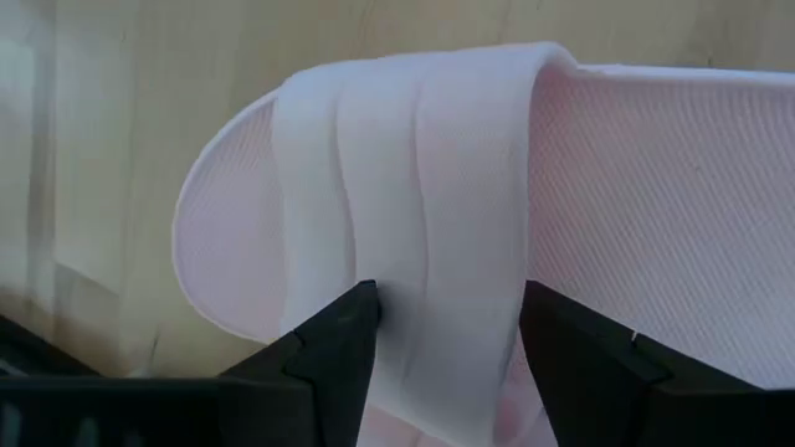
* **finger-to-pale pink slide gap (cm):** 3
